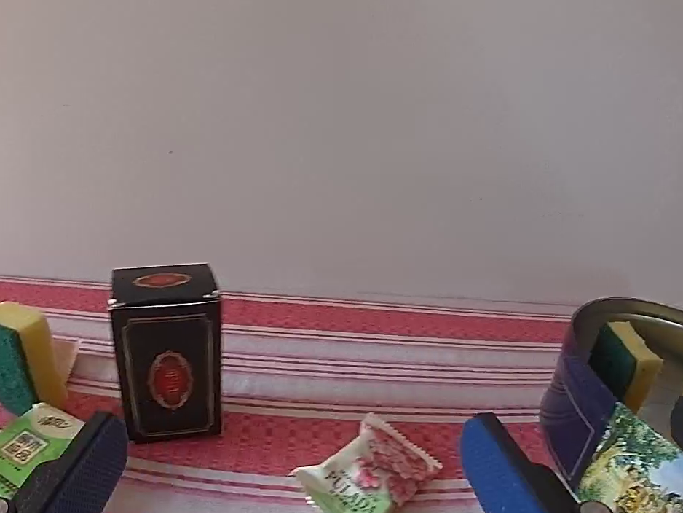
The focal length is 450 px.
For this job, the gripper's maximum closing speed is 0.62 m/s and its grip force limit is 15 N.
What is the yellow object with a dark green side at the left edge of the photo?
It is a sponge.
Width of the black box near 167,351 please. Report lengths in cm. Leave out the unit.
5.3
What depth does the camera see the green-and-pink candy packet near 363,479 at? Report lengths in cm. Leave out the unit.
19.9
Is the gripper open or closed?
The gripper is open.
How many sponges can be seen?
Two sponges.
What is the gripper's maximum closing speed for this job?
0.62 m/s
